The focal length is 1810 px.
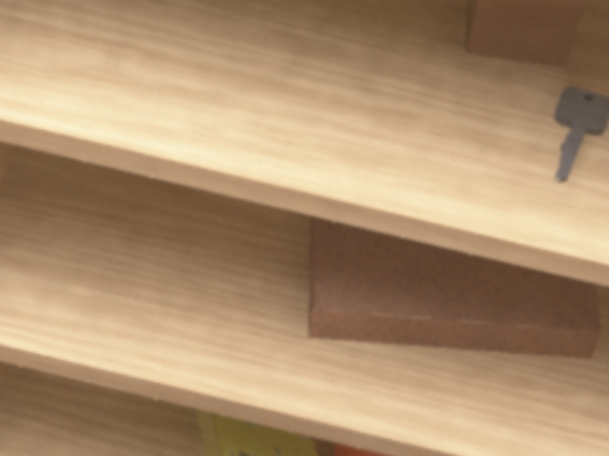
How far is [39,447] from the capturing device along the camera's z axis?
0.927 meters

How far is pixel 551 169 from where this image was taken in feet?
2.333

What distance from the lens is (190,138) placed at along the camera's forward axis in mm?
702

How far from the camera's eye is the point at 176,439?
0.939 metres

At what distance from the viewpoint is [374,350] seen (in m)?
0.816
